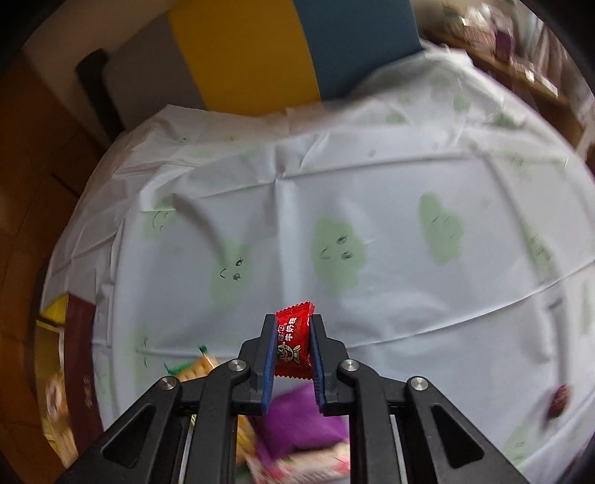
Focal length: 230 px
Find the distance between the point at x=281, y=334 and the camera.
Maybe 113 millimetres.
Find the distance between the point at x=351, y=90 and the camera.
Maybe 562 millimetres.
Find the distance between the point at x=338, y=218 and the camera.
Maybe 192 millimetres.
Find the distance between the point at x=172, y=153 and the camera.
Maybe 395 millimetres.
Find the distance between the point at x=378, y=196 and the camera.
Maybe 192 millimetres.
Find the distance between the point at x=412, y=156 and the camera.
Maybe 201 millimetres.
